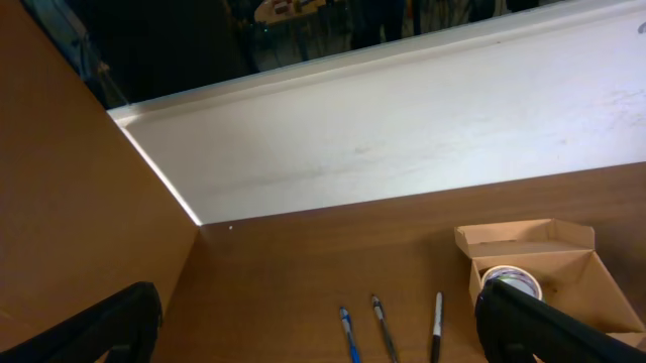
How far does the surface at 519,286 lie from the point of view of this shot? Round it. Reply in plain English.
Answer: Roughly 54 cm.
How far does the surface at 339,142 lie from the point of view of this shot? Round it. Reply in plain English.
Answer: Roughly 77 cm.
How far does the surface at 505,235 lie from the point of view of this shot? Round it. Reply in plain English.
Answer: Roughly 70 cm.
